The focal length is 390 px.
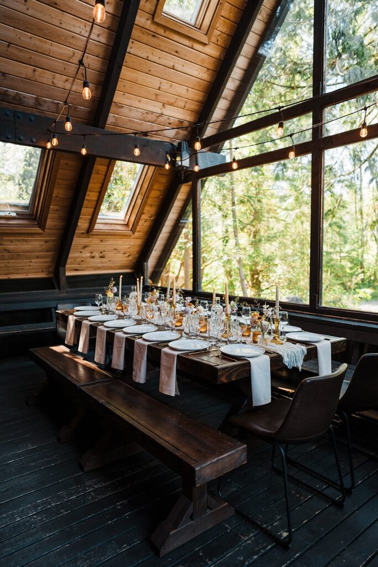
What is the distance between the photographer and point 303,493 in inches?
88.1

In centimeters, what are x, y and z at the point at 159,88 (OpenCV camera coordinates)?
(-36, -239, 472)

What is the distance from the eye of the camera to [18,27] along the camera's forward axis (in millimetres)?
3609

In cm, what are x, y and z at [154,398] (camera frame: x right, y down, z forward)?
(-22, 74, 246)

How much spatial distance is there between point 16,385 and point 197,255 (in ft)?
9.54

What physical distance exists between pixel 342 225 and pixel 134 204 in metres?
3.10

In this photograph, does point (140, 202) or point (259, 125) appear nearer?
point (259, 125)

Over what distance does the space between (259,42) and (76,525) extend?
5.10 metres

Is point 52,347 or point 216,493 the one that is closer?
point 216,493

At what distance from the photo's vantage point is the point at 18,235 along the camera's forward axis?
16.1 ft

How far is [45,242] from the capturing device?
5.23 metres

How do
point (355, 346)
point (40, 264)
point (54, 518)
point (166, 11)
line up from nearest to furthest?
1. point (54, 518)
2. point (355, 346)
3. point (166, 11)
4. point (40, 264)

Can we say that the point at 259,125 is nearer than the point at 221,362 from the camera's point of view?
No

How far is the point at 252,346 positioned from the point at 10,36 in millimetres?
3613

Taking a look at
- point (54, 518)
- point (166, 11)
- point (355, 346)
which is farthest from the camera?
point (166, 11)

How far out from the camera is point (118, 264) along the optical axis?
630 cm

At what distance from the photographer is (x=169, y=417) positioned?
7.13 feet

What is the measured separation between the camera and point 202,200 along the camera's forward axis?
5551 mm

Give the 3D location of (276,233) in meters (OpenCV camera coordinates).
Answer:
(1.00, -0.57, 4.40)

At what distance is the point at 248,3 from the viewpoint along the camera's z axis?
4.45 m

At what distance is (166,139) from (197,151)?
0.55 metres

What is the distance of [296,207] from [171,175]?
2238 mm

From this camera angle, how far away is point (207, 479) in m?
1.71
